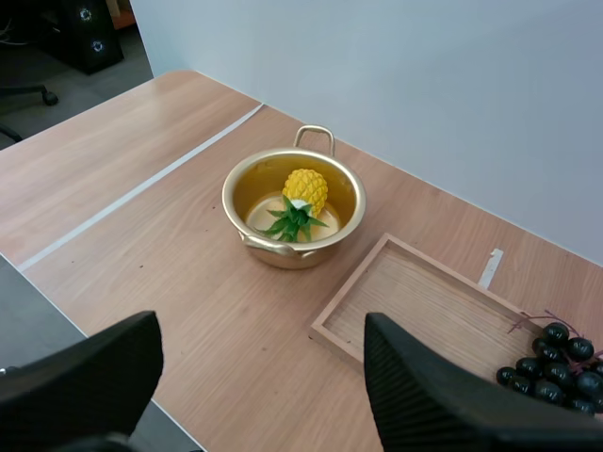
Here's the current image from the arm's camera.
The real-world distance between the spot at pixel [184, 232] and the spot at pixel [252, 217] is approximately 8.9 cm.
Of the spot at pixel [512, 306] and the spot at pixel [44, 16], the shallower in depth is the spot at pixel [512, 306].
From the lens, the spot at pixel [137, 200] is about 50.1 cm away.
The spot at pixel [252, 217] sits 48.1 cm from the camera.
